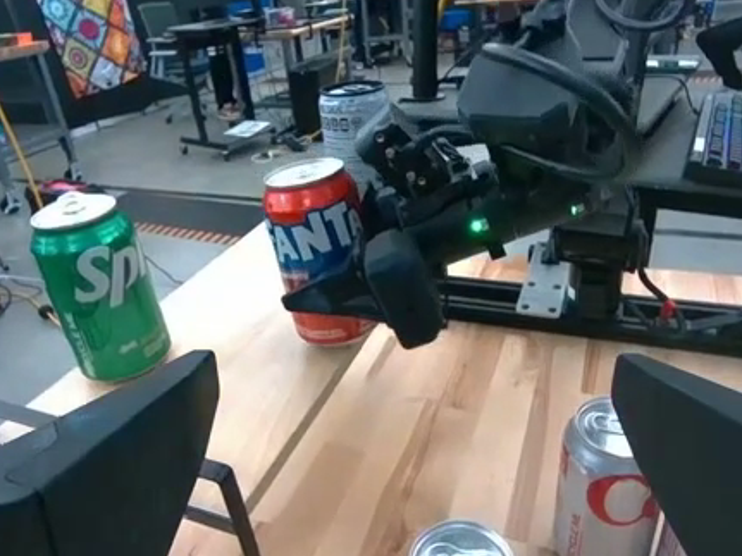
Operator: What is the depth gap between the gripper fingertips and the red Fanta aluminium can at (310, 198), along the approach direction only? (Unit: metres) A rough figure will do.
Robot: It's 0.25 metres.
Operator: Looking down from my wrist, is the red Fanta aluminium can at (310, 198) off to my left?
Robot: Yep.
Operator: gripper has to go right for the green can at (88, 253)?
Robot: Nope.
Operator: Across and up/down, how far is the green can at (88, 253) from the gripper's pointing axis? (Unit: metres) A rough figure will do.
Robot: Move the gripper 0.18 metres to the left and 0.05 metres down.
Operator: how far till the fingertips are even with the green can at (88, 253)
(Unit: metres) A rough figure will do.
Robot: Around 0.23 metres to go.
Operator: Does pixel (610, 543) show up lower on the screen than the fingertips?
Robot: Yep.
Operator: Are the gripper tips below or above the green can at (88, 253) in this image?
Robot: In the image, the gripper tips are below the green can at (88, 253).
